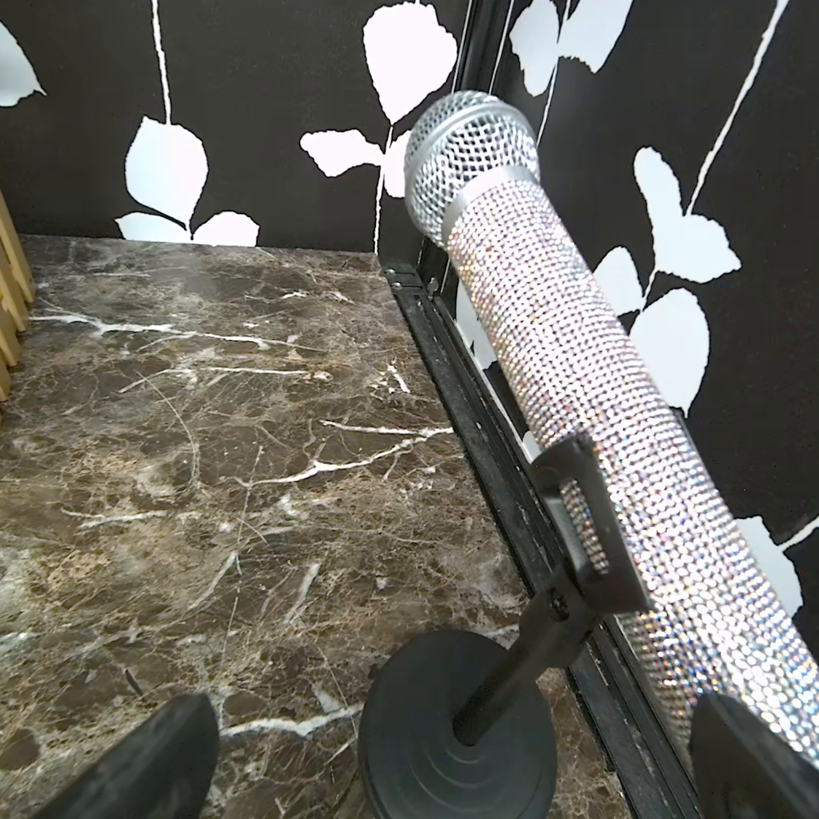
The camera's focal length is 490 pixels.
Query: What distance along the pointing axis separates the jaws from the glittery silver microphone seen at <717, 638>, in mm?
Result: 23
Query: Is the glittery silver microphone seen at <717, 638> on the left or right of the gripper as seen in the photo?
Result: right
